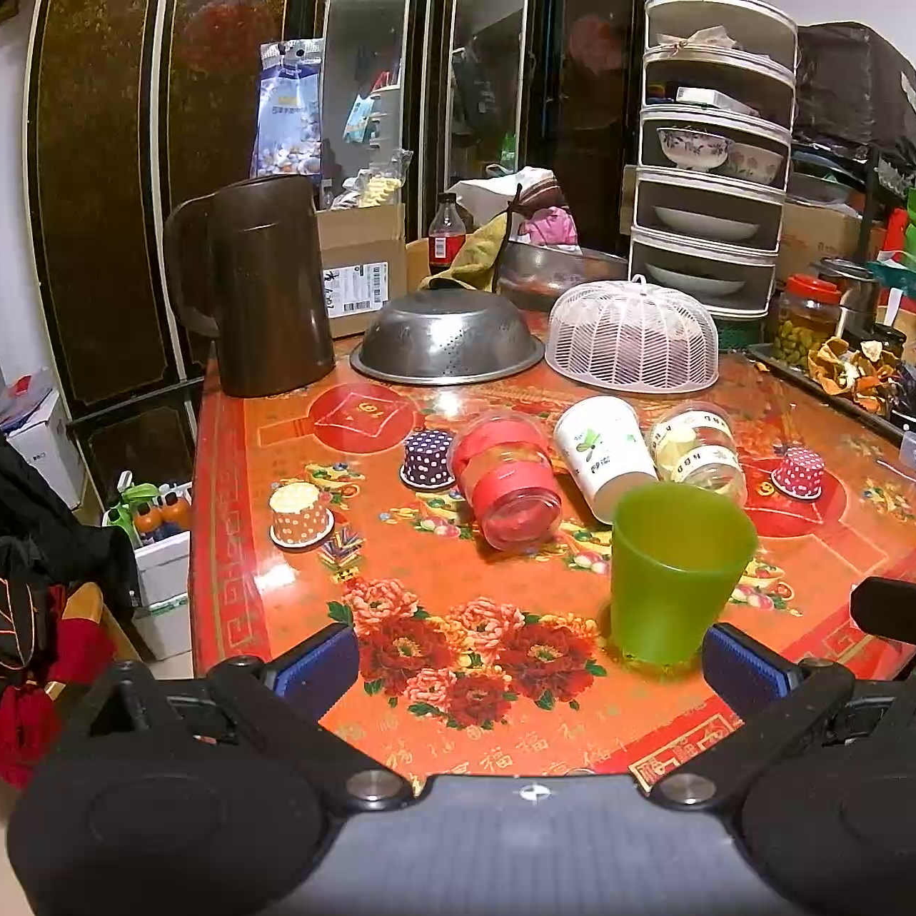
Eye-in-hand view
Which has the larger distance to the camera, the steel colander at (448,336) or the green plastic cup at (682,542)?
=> the steel colander
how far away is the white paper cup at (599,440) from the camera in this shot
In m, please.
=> 0.375 m
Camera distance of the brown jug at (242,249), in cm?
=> 47.6 cm
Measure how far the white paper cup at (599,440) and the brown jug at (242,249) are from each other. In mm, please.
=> 448 mm
